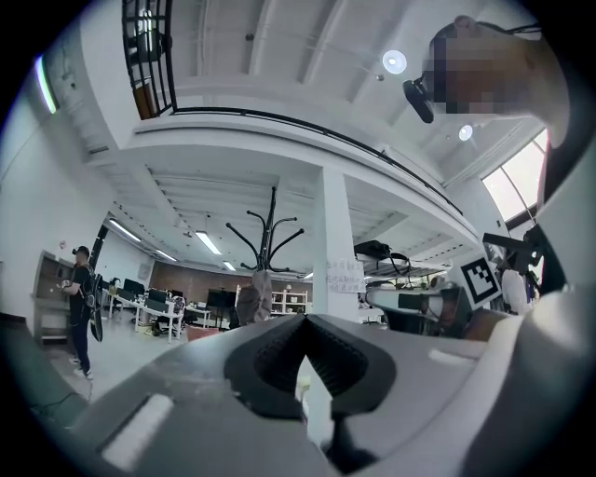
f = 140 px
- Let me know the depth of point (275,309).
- The camera sees point (275,309) at a depth of 4182 mm.
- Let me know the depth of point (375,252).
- The camera sees point (375,252) at a depth of 1036 mm.
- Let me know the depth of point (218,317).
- The camera sees point (218,317) at a depth of 4085 mm.
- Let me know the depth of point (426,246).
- The camera sees point (426,246) at a depth of 2970 mm.
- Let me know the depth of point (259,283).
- The camera sees point (259,283) at a depth of 467 mm.
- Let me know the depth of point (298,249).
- The camera sees point (298,249) at a depth of 3351 mm.
